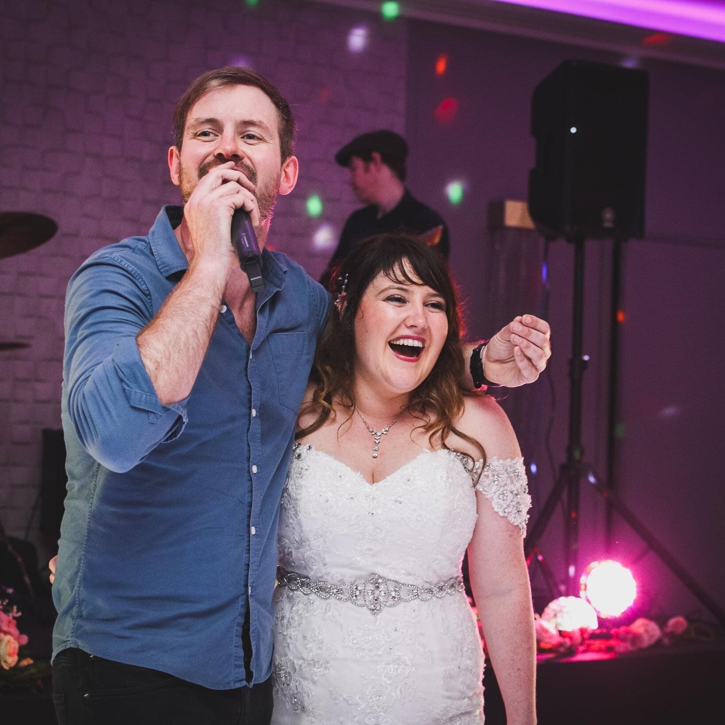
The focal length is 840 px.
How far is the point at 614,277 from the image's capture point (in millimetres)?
4922

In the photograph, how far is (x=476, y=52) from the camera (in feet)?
15.6

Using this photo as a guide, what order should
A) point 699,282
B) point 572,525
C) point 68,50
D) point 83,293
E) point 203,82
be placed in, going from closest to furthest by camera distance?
point 83,293, point 203,82, point 572,525, point 68,50, point 699,282

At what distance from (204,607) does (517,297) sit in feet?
11.9

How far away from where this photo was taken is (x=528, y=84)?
4.86m

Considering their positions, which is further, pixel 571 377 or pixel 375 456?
pixel 571 377

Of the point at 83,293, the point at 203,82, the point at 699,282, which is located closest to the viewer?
the point at 83,293

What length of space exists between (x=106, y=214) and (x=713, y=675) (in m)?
3.48

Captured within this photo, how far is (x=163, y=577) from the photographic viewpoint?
1.35 m

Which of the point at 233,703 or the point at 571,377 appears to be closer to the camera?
the point at 233,703

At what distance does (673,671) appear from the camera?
10.1 feet

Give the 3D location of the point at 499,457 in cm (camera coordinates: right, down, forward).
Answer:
(29, 20, 178)

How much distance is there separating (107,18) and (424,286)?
10.8 feet

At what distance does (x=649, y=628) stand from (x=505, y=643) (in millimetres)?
1727

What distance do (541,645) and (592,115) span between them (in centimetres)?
209

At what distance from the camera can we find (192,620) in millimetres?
1359

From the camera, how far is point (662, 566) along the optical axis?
487cm

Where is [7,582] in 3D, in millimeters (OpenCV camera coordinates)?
(-1534, 952, 3627)

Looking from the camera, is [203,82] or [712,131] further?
[712,131]

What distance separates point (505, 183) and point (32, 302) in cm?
266

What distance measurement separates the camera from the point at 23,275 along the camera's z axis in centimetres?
424

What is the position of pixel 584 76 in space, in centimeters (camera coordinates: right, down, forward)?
(90, -116, 341)

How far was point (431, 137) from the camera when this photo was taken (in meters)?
4.70
